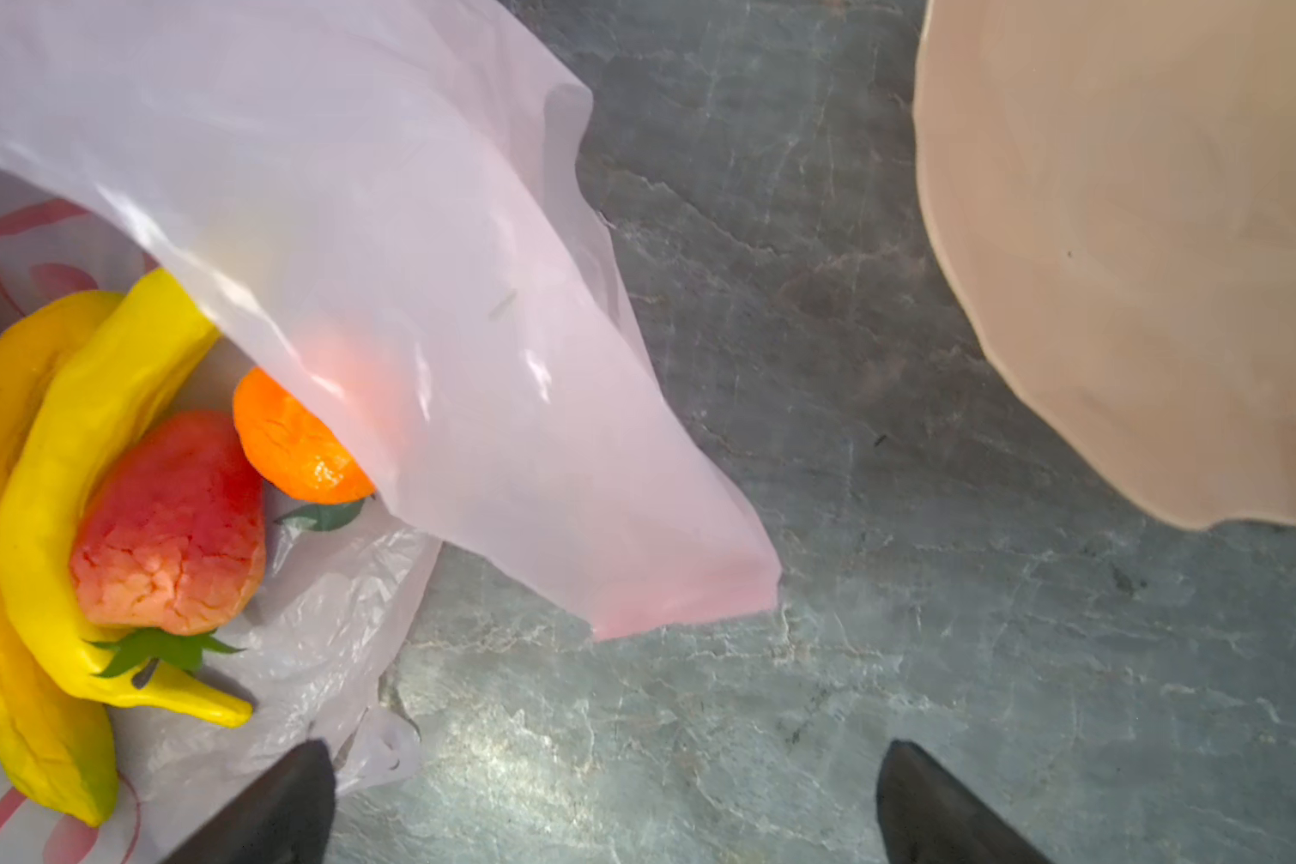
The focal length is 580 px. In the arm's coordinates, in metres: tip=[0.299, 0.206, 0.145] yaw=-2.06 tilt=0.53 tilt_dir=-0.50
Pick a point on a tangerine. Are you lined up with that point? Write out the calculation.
Tangerine: at (295, 444)
Going straight down, the gripper lands at: (598, 613)
Error right in the image ≈ -0.102 m
Error up in the image ≈ 0.058 m
Image right, in the arm's axes = (cos(yaw), sin(yaw)) = (cos(-2.06), sin(-2.06)) = (-0.470, -0.883)
Image up, in the arm's axes = (-sin(yaw), cos(yaw)) = (0.883, -0.470)
Move = error right · image right + error up · image up = -0.102 · (-0.470, -0.883) + 0.058 · (0.883, -0.470) = (0.099, 0.063) m
New position = tip + move = (0.299, 0.206) + (0.099, 0.063) = (0.398, 0.269) m
Distance to move = √(0.099² + 0.063²) = 0.117 m
Lined up (within 0.02 m)? 0.117 ≥ 0.02, so no
